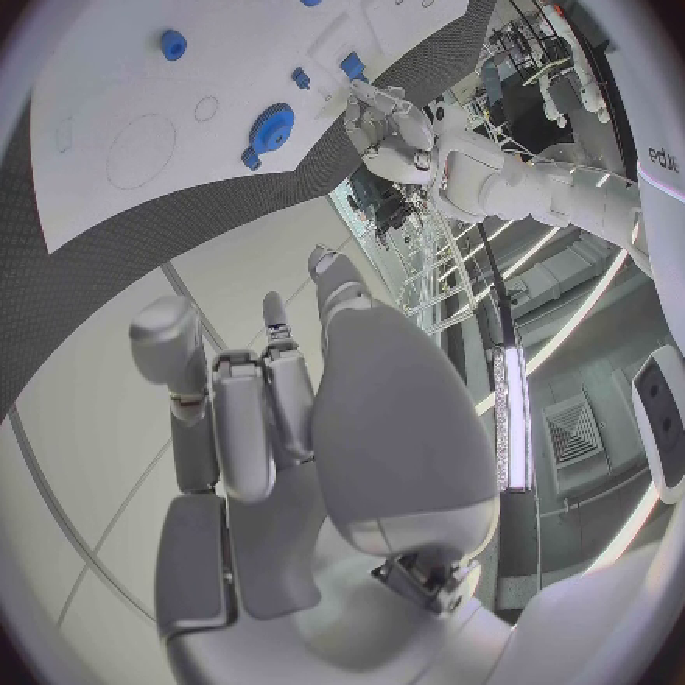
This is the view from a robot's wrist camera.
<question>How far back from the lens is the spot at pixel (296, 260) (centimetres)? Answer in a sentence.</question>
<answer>The range from the camera to the spot at pixel (296, 260) is 124.8 centimetres.</answer>
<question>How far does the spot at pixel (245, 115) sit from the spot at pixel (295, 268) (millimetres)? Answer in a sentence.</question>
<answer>The spot at pixel (295, 268) and the spot at pixel (245, 115) are 1116 millimetres apart.</answer>
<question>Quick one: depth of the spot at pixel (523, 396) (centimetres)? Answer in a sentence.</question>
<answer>From the viewpoint of this photo, the spot at pixel (523, 396) is 49.7 centimetres away.</answer>
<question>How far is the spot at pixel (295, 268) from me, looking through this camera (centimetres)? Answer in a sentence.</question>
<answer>Measured from the camera, the spot at pixel (295, 268) is 124.2 centimetres away.</answer>
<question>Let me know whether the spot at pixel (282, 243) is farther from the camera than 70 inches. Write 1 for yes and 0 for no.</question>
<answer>0</answer>
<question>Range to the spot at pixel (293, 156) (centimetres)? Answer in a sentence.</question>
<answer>The z-distance from the camera to the spot at pixel (293, 156) is 31.5 centimetres.</answer>
